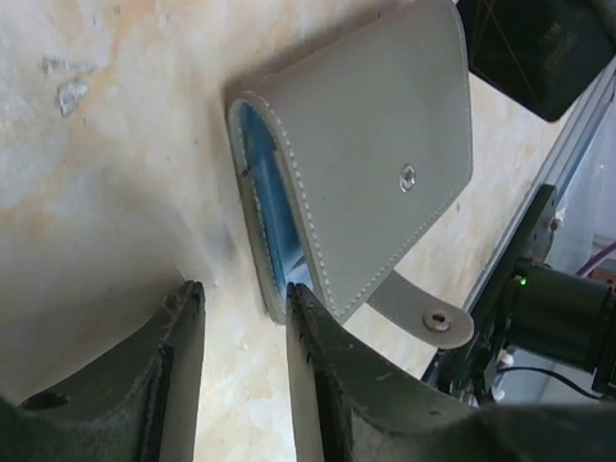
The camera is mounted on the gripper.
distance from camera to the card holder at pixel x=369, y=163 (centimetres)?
16.4 cm.

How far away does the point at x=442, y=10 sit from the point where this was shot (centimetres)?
19.1 cm.

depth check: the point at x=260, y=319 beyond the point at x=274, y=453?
No.

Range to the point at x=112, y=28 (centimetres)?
11.0 cm.

